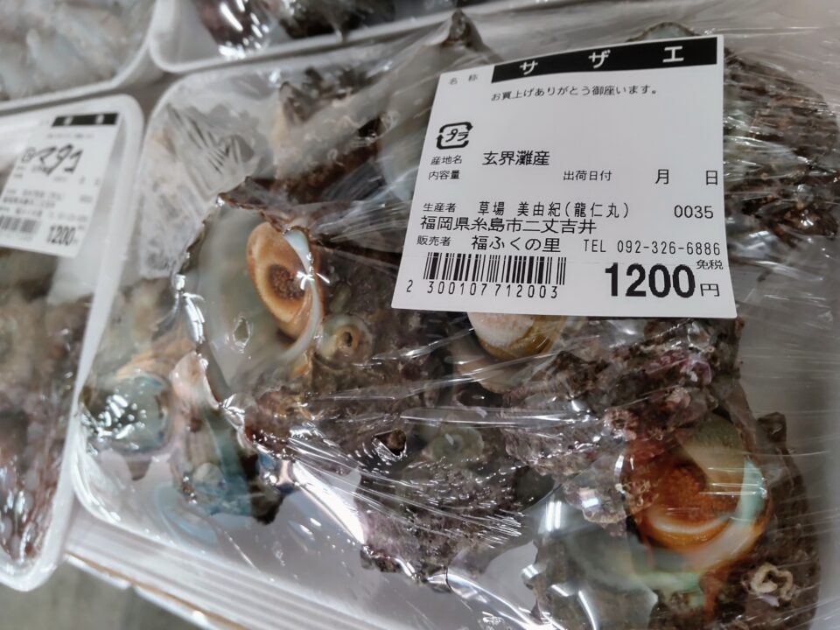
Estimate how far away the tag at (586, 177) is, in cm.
10.6
